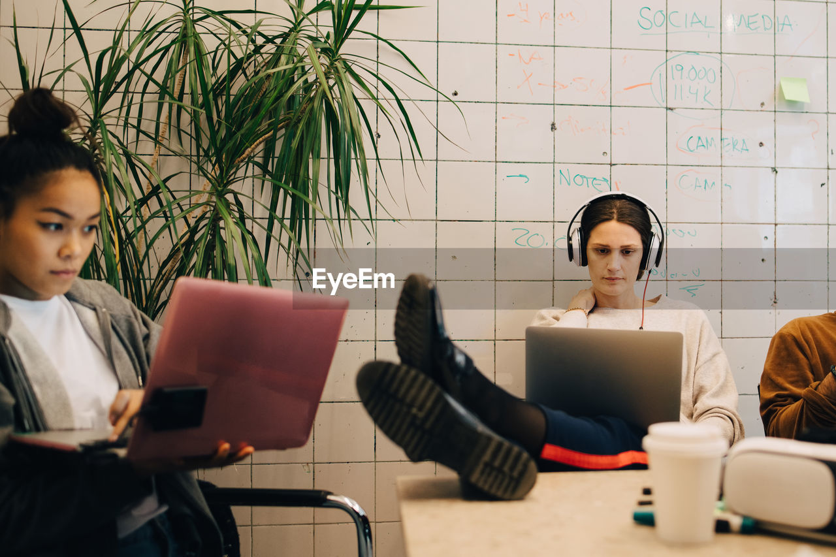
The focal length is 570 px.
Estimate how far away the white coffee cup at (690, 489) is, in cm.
64.2
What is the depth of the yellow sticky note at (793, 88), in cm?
220.3
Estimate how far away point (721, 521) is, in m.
0.686
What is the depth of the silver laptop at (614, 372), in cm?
116.1
